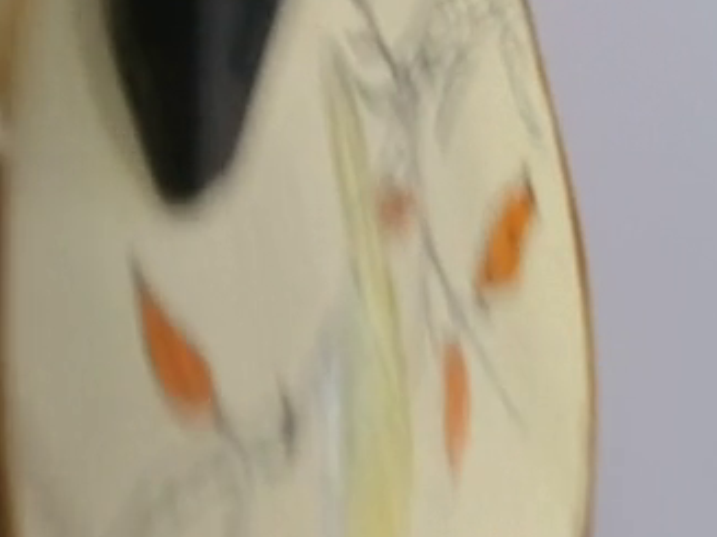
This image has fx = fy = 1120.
Input: For this image, is the spot at (672,16) less than 25 in away from the camera? Answer in JSON.
Output: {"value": true}
Input: From the spot at (667,332), how far is the spot at (672,16) (inches)? Roughly is fine. Answer in JSON.
Output: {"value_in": 6}
Input: From where this photo was taken, how far away is the spot at (702,20) (inches)? Roughly is fine. Answer in JSON.
Output: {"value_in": 19}
Input: depth from camera for the spot at (601,226)
[inches] Roughly is fine. Answer in JSON.
Output: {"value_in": 22}
Input: The spot at (667,332) — depth (inches)? Roughly is fine. Answer in JSON.
Output: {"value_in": 22}
Input: How far apart, point to point, are the spot at (689,42) and the spot at (571,156) (inches)? Roughly is fine. Answer in JSON.
Output: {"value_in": 3}
